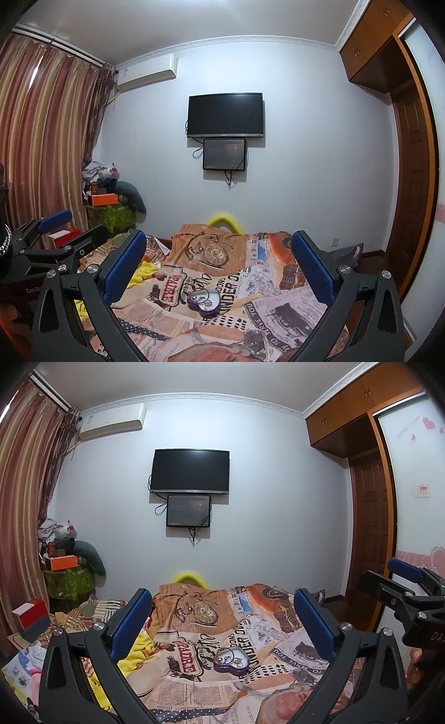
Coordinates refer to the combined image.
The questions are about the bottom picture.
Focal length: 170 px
depth order the purple heart-shaped jewelry tin at pixel (231, 660) vs the TV at pixel (190, 471) - farther - The TV
the small screen at pixel (188, 510) width estimate - 39 cm
the small screen at pixel (188, 510) depth (from camera) - 148 cm
the patterned bed cover at pixel (195, 682) or the wooden door at pixel (366, 534) in front - The patterned bed cover
